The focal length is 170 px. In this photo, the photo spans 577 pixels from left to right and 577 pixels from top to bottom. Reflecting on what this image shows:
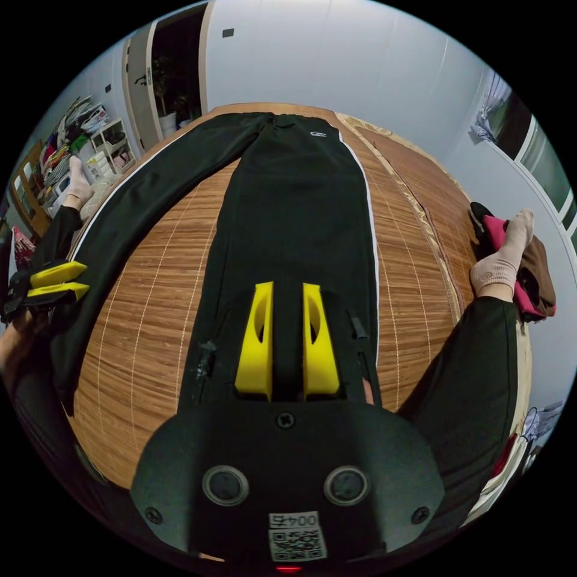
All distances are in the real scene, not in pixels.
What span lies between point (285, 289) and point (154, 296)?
0.571ft

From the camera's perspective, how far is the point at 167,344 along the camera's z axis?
0.522 feet

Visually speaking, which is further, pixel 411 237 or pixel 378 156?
pixel 378 156

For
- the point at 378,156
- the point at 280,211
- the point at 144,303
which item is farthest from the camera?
the point at 378,156

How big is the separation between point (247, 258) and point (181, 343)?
0.129 metres

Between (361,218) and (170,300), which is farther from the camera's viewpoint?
(361,218)

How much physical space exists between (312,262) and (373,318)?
10.4cm

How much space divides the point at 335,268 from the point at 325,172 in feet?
0.761

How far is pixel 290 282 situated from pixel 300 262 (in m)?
0.030

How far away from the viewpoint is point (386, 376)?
0.173 meters

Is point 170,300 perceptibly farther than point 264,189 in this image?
No

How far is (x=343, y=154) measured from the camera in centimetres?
35.0

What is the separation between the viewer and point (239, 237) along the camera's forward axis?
0.213 m

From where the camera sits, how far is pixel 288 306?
184mm

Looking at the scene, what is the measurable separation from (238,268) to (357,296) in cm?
15.1

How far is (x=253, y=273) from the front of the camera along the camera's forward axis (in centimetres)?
19.6

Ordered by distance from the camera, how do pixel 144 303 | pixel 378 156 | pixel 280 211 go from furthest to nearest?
pixel 378 156, pixel 280 211, pixel 144 303

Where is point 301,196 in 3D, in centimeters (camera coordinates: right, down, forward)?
(1.7, -16.1, 25.5)

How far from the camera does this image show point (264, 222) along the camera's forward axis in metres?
0.227

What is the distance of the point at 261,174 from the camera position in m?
0.271

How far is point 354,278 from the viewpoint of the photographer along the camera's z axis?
0.688 feet

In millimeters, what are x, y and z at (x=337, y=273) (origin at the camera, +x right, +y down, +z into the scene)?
(59, -25, 208)

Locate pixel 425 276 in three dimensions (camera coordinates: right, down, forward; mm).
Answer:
(234, -30, 236)
